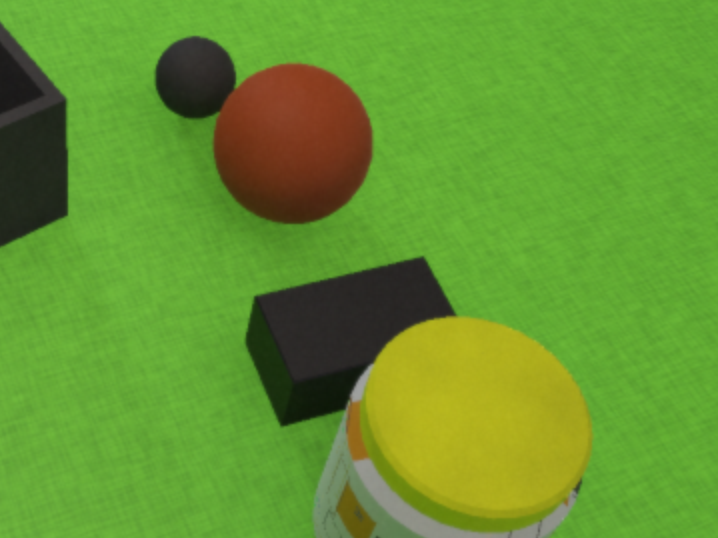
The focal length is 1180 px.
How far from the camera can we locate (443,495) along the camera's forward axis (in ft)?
1.218

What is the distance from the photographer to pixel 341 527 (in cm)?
42.0

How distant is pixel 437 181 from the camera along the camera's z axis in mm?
584

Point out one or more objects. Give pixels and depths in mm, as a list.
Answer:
- ball (293,143): 495 mm
- box (335,333): 473 mm

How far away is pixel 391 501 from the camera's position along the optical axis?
0.386 meters

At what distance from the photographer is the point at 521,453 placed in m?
0.386

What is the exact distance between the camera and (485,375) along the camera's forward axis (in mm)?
402

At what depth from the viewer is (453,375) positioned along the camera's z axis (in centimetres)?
39.9
